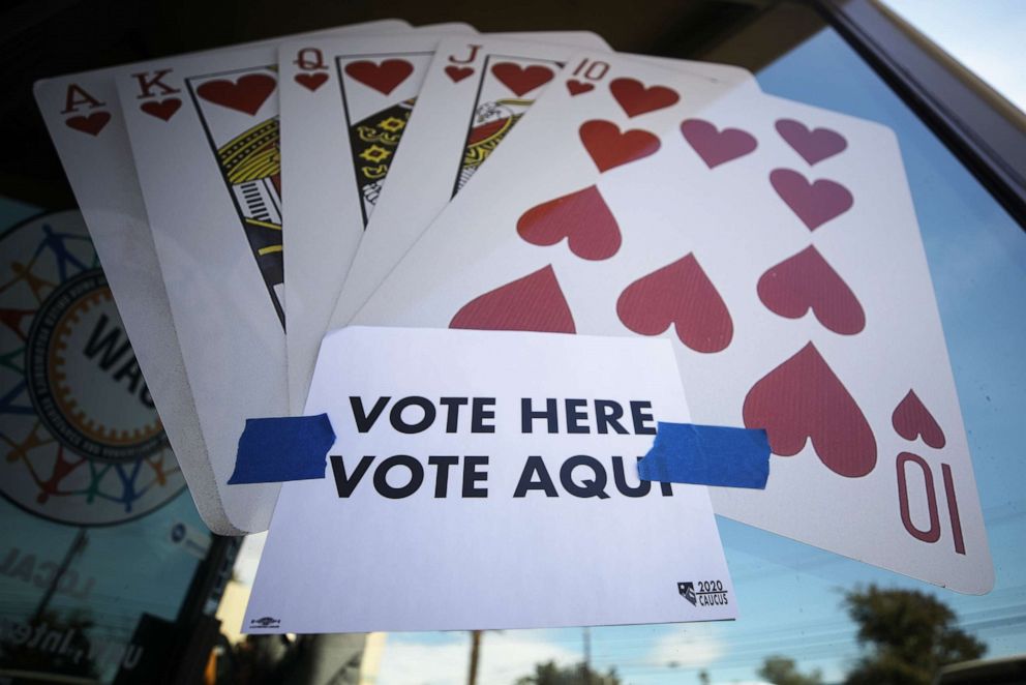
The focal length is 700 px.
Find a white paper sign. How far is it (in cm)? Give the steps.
Position in the image: (491, 493)
Edge pixels: (280, 501), (702, 488)
Span in the image = sqrt((702 - 280)**2 + (501 - 488)**2) = 422 px
True span ~ 27.3 cm
Depth = focal length * true span / span in the image = 700 * 27.3 / 422 = 45.3 cm
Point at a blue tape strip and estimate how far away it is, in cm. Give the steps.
Position in the image: (707, 455)
Edge pixels: (645, 454), (768, 457)
Span in the image = sqrt((768 - 645)**2 + (457 - 454)**2) = 123 px
True span ~ 8.7 cm
Depth = focal length * true span / span in the image = 700 * 8.7 / 123 = 49.5 cm
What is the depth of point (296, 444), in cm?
45.9
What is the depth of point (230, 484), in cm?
44.8
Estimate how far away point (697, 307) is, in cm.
57.5
